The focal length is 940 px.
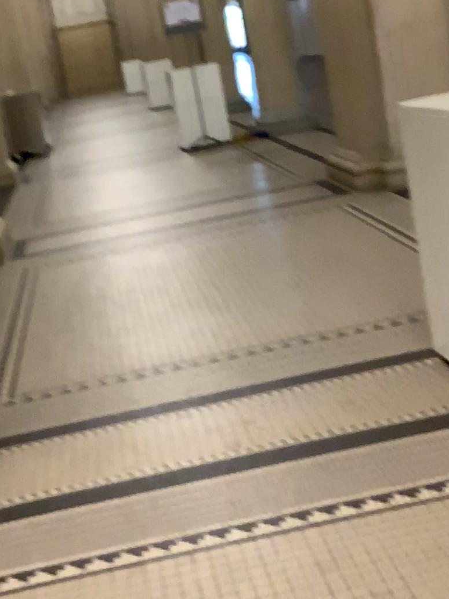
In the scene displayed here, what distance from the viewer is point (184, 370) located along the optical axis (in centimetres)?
400

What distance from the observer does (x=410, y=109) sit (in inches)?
124

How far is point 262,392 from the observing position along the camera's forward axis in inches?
143

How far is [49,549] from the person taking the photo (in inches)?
109

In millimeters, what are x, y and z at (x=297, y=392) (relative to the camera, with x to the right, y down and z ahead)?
(270, 345, 3579)

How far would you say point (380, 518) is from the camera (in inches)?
104

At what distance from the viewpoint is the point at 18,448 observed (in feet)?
11.5

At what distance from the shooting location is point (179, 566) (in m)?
2.57

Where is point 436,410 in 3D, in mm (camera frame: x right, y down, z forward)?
(706, 364, 3230)

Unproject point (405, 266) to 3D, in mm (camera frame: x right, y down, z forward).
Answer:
(936, -175, 4914)

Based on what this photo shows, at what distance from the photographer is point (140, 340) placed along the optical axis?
446 cm

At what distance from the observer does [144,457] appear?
3.26 meters
